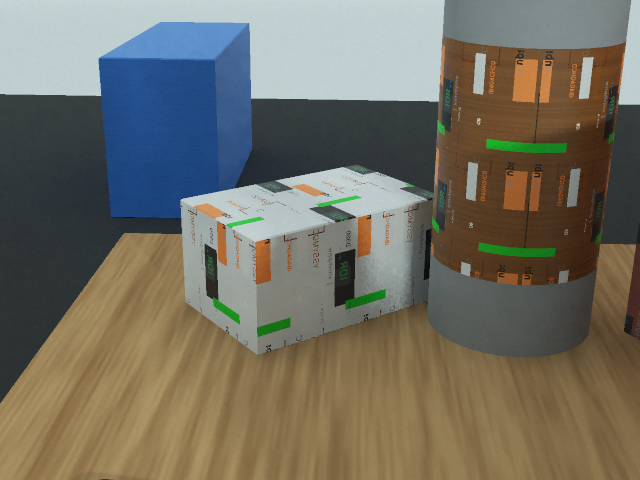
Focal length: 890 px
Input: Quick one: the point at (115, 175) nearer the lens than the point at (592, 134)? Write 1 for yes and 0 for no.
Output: 0
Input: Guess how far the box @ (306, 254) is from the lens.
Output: roughly 44.9 centimeters
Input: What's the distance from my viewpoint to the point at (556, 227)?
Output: roughly 42.8 centimeters
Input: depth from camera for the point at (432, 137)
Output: roughly 394.1 centimeters
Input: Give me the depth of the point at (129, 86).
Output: roughly 275.1 centimeters
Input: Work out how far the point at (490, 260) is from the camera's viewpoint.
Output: roughly 43.8 centimeters
